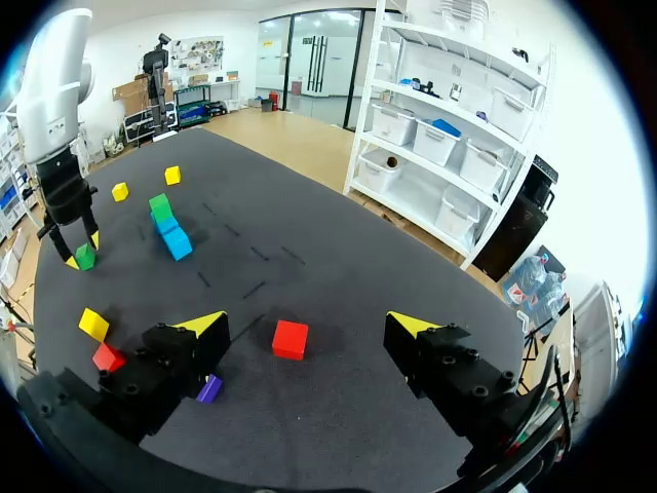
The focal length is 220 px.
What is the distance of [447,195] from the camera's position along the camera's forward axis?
1.233 m

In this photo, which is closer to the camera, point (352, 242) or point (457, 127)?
point (352, 242)

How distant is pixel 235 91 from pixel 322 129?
1831 millimetres

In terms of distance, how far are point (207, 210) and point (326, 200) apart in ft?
0.718

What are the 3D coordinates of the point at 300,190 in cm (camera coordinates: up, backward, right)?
(9.5, -41.6, -2.8)

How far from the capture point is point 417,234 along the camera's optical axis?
57.66 inches

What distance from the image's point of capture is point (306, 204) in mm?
385

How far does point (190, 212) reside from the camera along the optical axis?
0.342m

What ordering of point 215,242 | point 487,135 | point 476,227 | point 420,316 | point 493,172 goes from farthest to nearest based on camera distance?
point 476,227 > point 487,135 > point 493,172 > point 215,242 > point 420,316

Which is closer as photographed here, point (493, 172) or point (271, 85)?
point (493, 172)

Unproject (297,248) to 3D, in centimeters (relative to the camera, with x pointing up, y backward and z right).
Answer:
(-1.2, -31.1, -2.5)

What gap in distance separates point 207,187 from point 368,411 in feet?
1.501

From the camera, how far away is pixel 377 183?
148.5cm

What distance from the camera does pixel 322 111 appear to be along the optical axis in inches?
120.58

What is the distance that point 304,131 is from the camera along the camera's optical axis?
269.8 centimetres

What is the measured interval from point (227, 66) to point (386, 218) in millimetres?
3544

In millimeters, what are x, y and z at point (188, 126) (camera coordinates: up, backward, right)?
(1700, -2549, -1908)

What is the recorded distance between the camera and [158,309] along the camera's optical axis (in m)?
0.209

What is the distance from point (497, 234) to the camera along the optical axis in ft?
3.587

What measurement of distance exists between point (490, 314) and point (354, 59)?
3.354 m

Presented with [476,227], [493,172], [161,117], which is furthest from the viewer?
[161,117]

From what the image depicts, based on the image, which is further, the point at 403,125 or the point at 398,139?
the point at 398,139

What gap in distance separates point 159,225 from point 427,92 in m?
1.600
